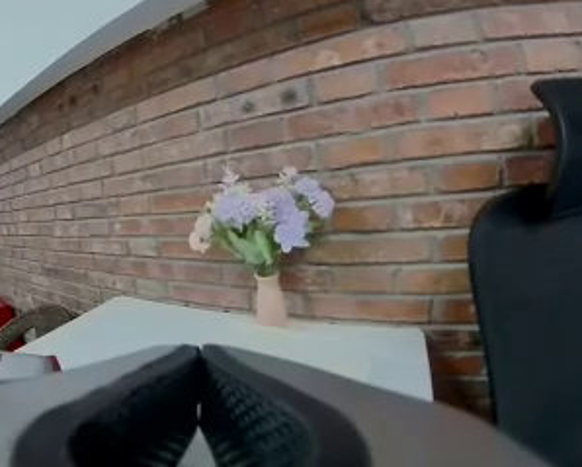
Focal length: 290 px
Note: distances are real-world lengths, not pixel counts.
Point <198, 253> lies at a distance from point <377, 96> of about 19.7 inches.
A straight line from point <10, 151> to point <288, 278> would be 49.2 inches long.
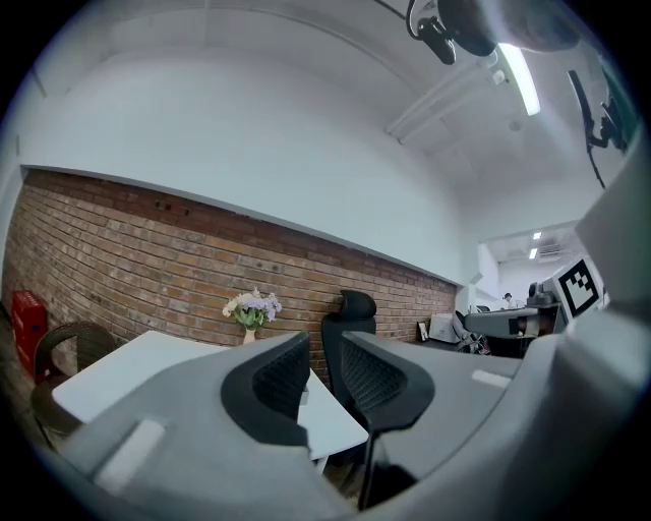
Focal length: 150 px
Point <205, 152> lies at a distance from point <324, 401> of about 47.0 inches.
A straight line from point <356, 241> to point <412, 228> would be 26.3 inches long.
